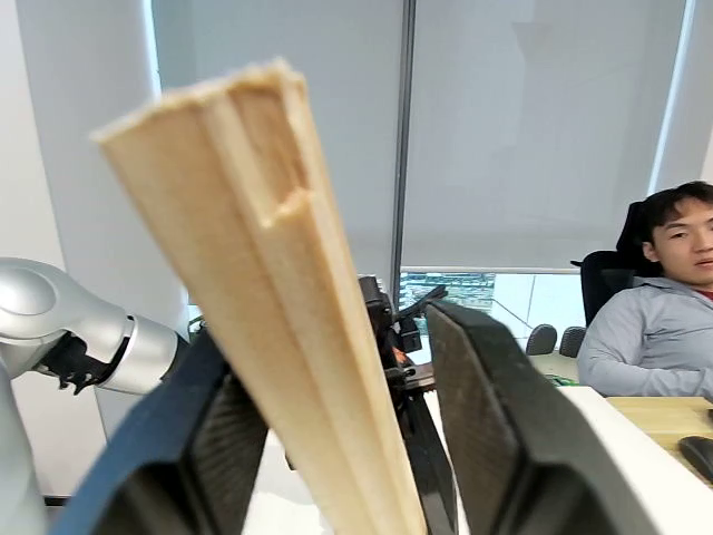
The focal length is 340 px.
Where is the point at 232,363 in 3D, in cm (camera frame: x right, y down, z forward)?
(-2.3, 1.5, 6.3)

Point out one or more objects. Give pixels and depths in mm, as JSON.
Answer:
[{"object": "leg", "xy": [291, 313], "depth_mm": 57}]

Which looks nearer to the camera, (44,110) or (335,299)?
(335,299)

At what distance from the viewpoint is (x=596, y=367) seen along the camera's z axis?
891 millimetres

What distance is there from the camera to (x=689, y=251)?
2.853 feet

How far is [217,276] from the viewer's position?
56 millimetres

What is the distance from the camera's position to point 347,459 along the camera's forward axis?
0.253 ft

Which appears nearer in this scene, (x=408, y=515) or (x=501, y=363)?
(x=501, y=363)

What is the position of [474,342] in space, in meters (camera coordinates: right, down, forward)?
(0.023, 0.011, 0.067)

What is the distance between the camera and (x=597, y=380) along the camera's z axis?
0.879 metres

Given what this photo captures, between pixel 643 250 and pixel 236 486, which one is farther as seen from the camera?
pixel 643 250

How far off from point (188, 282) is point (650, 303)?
117.6 centimetres

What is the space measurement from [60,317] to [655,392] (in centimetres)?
110.2

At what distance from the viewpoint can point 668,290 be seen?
912 mm

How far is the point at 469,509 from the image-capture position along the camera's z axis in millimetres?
72

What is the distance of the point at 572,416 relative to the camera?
55 millimetres
